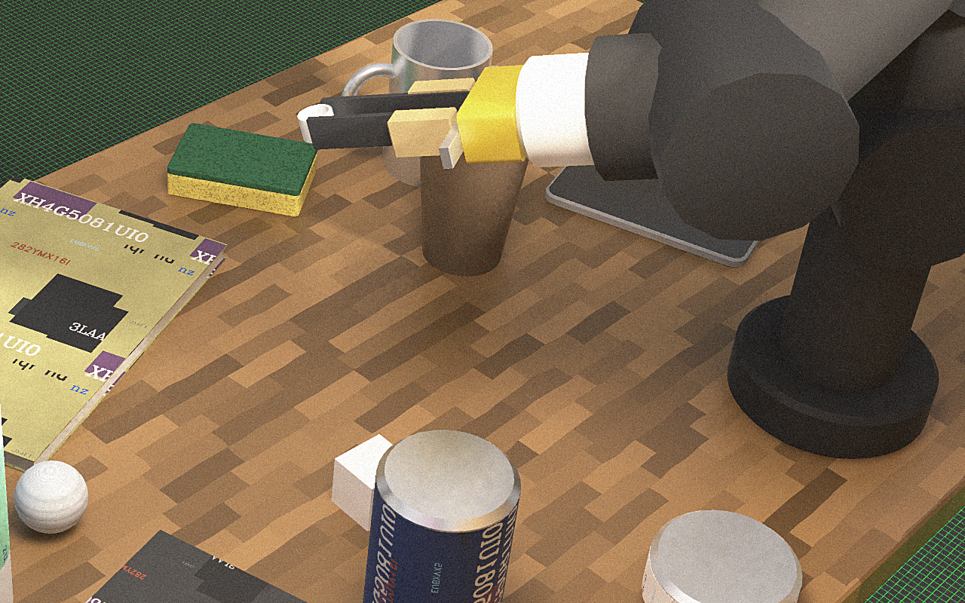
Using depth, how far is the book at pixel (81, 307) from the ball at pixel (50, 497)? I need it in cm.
19
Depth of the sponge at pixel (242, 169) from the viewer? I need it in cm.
127
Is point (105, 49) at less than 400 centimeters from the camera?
yes
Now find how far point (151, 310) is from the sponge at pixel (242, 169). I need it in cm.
15
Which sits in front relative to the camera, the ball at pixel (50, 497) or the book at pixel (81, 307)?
ball
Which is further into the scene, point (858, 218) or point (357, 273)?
point (357, 273)
